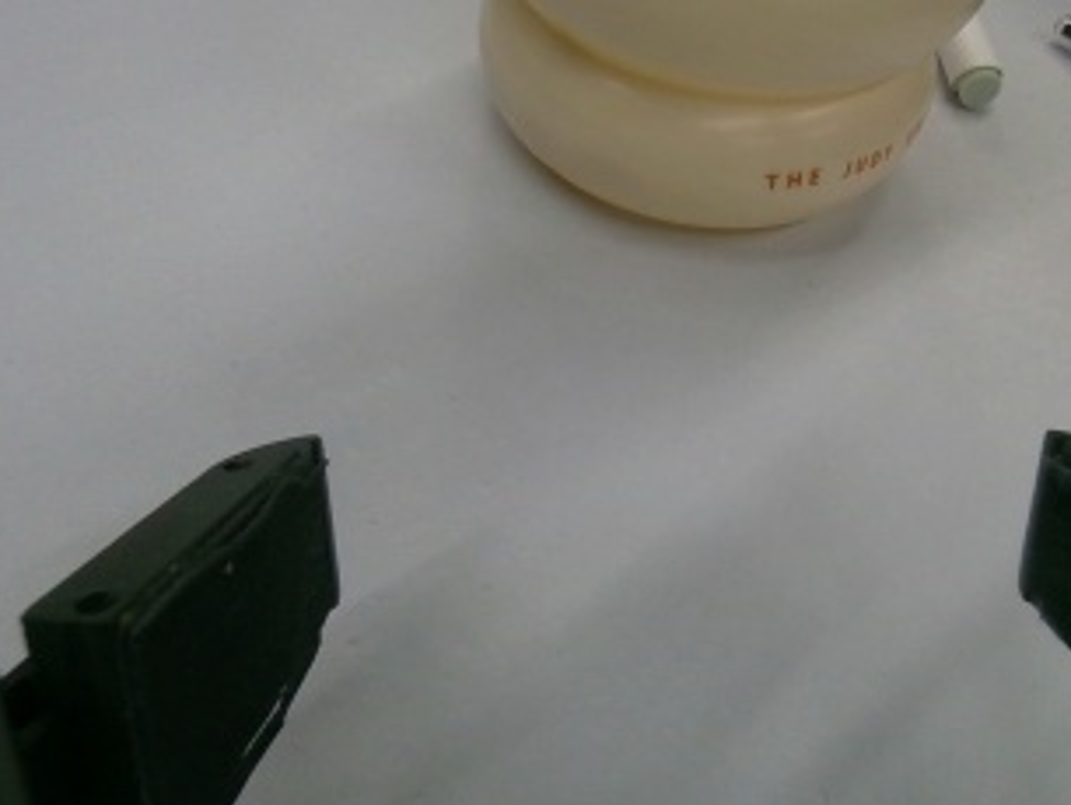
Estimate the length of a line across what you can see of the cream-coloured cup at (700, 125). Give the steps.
True size ≈ 8.8 cm
Opposite edges: (494, 99), (903, 152)
Size in the image = sqrt((903 - 494)^2 + (152 - 99)^2) = 412 px
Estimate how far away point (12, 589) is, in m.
0.116
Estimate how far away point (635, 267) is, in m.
0.163
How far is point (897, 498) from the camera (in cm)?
13.9
